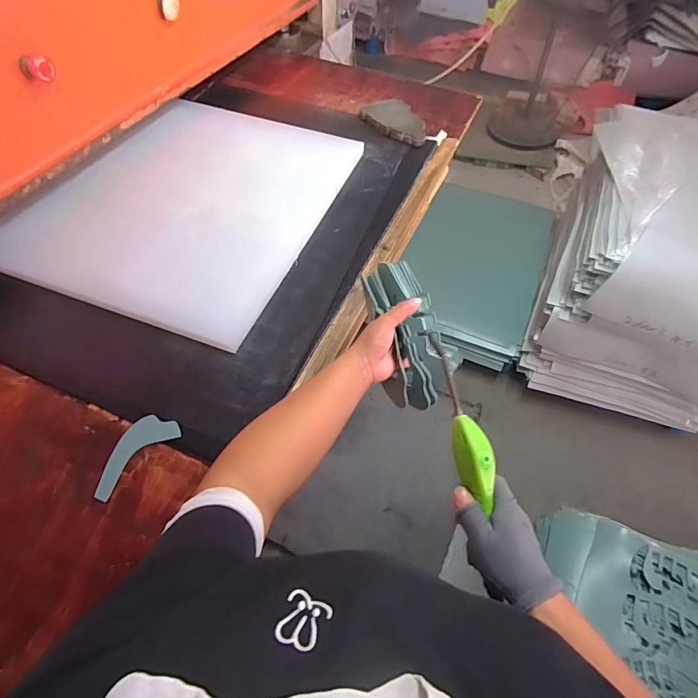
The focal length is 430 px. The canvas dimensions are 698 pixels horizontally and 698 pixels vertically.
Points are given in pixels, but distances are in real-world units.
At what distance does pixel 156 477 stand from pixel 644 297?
1.27 metres

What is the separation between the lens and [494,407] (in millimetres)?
1595

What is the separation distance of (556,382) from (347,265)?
107.7 centimetres

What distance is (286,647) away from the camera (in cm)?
24.1

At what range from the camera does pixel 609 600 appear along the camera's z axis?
3.421ft

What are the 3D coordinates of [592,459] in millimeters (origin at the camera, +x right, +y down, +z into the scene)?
(841, 383, 1483)

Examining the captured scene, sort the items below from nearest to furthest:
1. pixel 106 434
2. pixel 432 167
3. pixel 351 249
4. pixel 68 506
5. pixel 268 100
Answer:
pixel 68 506, pixel 106 434, pixel 351 249, pixel 432 167, pixel 268 100

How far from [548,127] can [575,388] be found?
1682 mm

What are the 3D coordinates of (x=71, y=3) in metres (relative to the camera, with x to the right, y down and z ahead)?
(-0.463, -0.577, 0.714)

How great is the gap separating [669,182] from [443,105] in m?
0.74

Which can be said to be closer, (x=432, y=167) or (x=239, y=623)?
(x=239, y=623)

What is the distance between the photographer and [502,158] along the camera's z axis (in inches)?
97.50

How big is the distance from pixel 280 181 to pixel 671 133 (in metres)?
1.46

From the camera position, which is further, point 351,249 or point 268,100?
point 268,100

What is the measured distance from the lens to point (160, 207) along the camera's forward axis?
0.78 metres

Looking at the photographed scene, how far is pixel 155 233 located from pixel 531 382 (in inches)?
52.12

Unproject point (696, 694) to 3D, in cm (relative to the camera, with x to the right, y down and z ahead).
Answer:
(74.9, 74.3, 92.2)

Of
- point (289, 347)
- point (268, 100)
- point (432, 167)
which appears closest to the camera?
point (289, 347)

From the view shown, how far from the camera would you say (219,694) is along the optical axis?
0.20m

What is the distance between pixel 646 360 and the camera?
1.29m

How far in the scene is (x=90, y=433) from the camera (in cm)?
58.0

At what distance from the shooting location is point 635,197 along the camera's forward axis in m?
1.23

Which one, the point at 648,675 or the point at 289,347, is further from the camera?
the point at 648,675
